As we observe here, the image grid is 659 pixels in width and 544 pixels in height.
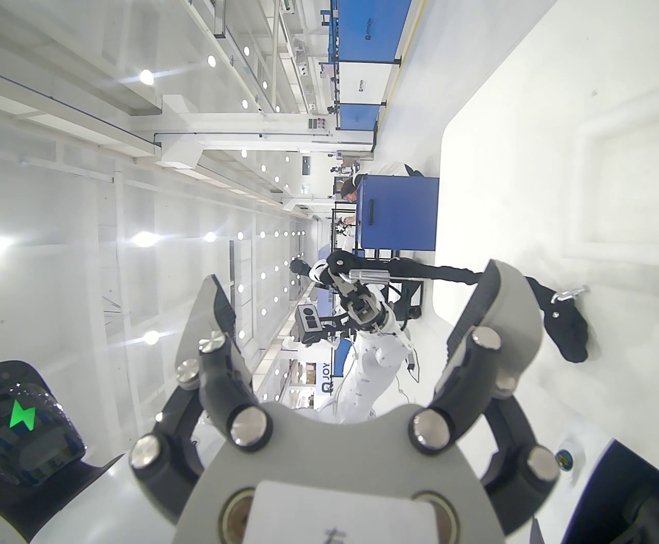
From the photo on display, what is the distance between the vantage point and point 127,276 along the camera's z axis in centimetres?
324.7

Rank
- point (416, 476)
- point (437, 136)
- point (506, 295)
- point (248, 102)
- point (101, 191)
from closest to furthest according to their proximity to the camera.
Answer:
point (416, 476) < point (506, 295) < point (437, 136) < point (101, 191) < point (248, 102)

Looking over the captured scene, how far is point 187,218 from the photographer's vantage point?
4326mm

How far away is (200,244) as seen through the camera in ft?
14.891

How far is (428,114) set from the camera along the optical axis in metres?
2.647

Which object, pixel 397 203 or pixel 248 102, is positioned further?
pixel 248 102

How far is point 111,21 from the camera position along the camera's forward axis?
2591mm

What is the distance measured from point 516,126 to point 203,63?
5.601 metres

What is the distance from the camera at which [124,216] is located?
3.258 metres

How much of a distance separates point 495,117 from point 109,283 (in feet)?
13.594

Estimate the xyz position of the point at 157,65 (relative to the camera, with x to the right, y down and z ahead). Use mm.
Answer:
(-2605, -2881, 3320)

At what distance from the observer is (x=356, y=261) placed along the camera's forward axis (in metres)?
0.359

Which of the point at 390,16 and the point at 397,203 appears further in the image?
the point at 390,16

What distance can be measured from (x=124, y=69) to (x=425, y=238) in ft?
14.046

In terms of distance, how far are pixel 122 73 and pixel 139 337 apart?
351.2 cm

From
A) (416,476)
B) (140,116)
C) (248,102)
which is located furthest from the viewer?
(248,102)

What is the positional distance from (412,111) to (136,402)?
5.435 meters

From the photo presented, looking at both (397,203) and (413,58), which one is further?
(413,58)

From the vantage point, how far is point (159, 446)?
0.204 feet

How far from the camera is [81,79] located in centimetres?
260.1

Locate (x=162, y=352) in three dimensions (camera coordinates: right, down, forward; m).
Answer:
(-2.640, 1.357, 3.647)

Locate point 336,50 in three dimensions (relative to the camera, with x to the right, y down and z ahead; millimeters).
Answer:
(18, -3189, 3595)

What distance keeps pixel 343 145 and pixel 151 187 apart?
3408mm
